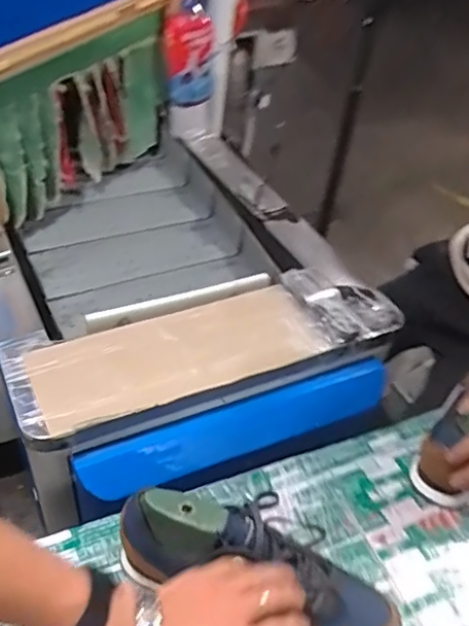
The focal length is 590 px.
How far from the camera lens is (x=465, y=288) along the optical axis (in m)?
1.141

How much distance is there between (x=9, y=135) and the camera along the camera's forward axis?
0.994 m

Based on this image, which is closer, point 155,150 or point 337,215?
point 155,150

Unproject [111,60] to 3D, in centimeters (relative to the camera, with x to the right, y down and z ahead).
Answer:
(-23.5, -47.4, 114.4)

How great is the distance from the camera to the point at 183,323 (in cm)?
90.3

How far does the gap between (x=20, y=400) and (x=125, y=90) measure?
2.374 feet

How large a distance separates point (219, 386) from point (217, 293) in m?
0.203

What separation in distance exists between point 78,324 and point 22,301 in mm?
103

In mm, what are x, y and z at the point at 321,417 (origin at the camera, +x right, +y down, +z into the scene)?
(129, 160, 909)

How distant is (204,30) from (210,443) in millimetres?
855

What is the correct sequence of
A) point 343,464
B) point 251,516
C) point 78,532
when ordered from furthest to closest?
point 343,464
point 78,532
point 251,516

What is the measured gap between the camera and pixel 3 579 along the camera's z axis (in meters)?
0.353

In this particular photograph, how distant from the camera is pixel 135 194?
1.271m

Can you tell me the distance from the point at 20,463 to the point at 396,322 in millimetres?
1019

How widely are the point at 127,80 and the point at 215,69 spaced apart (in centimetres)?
27.8

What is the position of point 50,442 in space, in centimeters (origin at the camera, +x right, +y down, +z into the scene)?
(-23.7, 16.7, 73.3)

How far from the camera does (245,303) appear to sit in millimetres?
965

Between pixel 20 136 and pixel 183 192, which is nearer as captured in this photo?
pixel 20 136

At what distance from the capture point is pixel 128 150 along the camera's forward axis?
1.342 metres

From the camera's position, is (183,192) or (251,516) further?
(183,192)

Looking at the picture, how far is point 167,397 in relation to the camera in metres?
0.789

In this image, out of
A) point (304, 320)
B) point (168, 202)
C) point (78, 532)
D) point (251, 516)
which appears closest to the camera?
point (251, 516)

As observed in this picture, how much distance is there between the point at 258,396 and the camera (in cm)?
88.0
